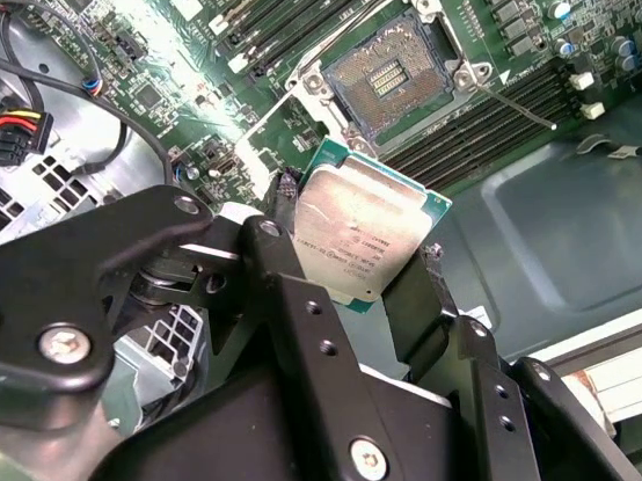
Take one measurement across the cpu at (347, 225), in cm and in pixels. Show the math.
Real size ≈ 4.3 cm
Edges: (296, 198), (409, 258)
Size in the image = √((409 - 296)² + (258 - 198)²) = 128 px
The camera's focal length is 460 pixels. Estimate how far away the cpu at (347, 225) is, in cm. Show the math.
Depth = focal length · real size / size in the image = 460 · 4.3 / 128 = 15.5 cm
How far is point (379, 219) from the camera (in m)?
0.145
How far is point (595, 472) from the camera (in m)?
0.091
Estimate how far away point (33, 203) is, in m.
0.269
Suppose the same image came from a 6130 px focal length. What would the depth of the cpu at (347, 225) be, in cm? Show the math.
Depth = focal length · real size / size in the image = 6130 · 4.3 / 128 = 205.9 cm
